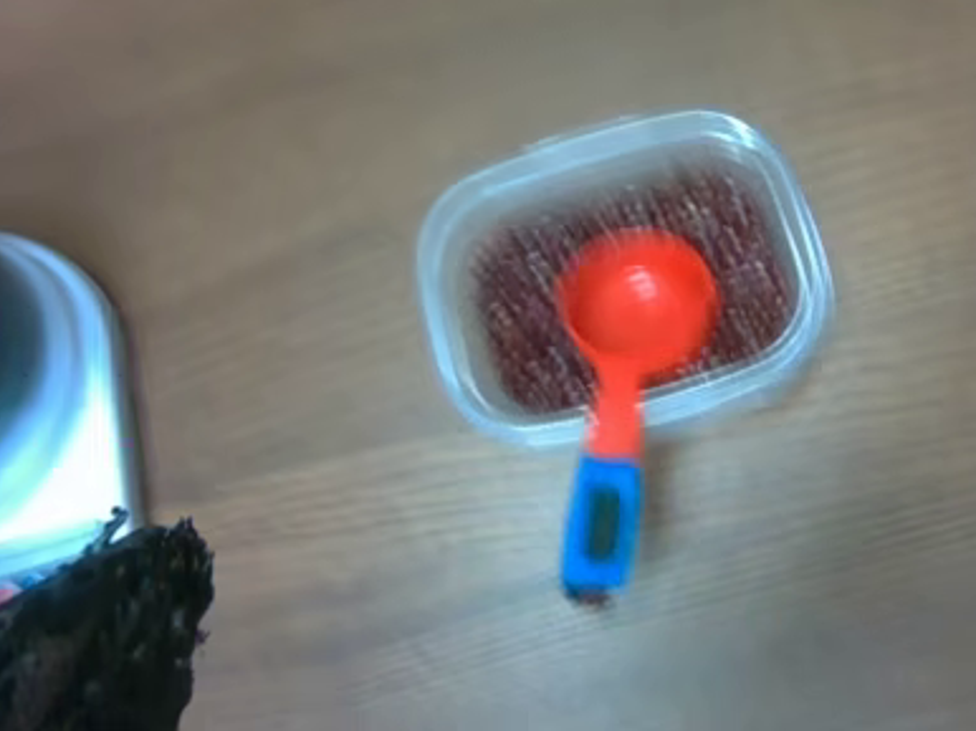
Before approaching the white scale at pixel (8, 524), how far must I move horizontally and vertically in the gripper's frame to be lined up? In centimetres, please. left: 29.1 centimetres; down: 20.1 centimetres
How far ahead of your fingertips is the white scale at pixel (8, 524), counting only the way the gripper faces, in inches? 9.1 inches
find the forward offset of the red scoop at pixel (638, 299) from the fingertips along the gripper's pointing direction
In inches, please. 9.7 inches
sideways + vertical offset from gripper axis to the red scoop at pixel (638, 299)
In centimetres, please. right: 0.9 centimetres; down: 8.7 centimetres
